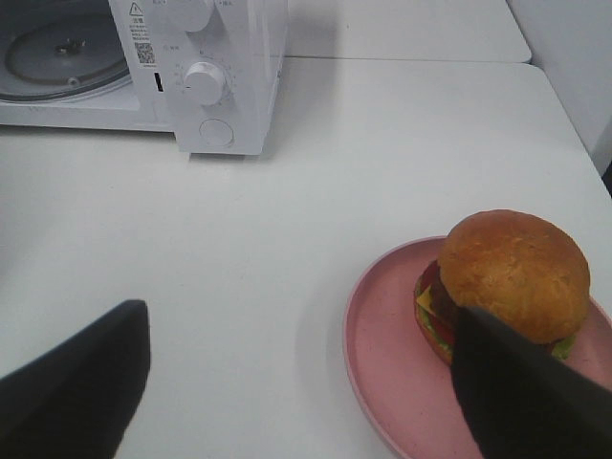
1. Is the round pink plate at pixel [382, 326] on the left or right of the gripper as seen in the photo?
right
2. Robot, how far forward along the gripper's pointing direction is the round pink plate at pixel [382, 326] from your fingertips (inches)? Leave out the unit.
8.2
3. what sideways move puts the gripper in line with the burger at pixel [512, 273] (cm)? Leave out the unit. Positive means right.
11.5
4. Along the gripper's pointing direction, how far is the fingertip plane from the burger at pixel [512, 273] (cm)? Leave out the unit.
13.1
